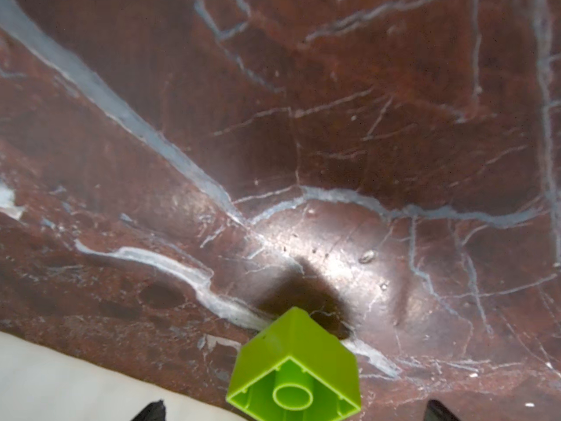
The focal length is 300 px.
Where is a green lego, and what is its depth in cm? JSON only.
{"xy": [295, 373], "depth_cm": 9.3}
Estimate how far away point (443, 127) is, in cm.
7.2
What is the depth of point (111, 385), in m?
0.122
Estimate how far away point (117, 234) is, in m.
0.097
